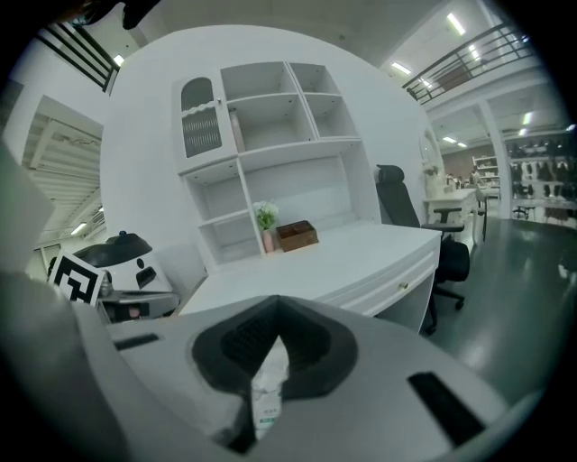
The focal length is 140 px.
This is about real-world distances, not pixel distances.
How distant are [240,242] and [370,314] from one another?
0.742 meters

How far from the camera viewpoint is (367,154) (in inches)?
25.44

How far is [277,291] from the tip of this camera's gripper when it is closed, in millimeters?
274

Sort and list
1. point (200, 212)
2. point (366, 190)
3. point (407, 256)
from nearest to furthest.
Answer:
point (407, 256)
point (200, 212)
point (366, 190)

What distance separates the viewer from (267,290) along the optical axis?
0.373m

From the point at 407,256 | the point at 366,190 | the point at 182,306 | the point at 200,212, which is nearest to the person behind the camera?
the point at 407,256

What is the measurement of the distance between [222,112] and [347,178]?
85.0 centimetres

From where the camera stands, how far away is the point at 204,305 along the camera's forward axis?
0.349 m

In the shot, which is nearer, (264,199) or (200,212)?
(200,212)

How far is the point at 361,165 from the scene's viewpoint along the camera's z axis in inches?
27.81

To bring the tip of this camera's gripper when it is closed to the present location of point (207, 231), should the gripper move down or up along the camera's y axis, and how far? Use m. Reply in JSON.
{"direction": "up", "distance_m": 0.050}

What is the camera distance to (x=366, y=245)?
0.484 meters

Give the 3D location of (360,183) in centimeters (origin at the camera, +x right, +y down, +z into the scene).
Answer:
(48.1, -30.0, 77.5)

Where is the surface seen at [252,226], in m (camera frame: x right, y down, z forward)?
(-0.193, -0.030, 0.820)

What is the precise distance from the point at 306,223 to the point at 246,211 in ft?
1.131

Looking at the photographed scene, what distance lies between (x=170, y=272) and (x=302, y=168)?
3.800ft

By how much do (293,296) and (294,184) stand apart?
27.39 inches

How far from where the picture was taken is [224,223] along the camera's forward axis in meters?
0.792

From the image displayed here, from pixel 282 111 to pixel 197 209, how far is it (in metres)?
0.748

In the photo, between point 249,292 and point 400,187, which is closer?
point 249,292

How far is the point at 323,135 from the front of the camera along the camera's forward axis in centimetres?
81.9

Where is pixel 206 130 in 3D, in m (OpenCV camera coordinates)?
(-0.354, -0.459, 0.489)

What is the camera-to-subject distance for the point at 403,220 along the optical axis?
825 millimetres

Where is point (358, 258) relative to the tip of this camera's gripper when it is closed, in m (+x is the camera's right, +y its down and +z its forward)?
(0.250, 0.038, 0.305)

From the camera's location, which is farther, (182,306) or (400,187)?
(400,187)

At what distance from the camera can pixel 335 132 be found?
0.775m

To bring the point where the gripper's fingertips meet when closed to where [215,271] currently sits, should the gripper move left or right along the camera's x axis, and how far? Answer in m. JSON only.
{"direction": "left", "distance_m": 0.329}
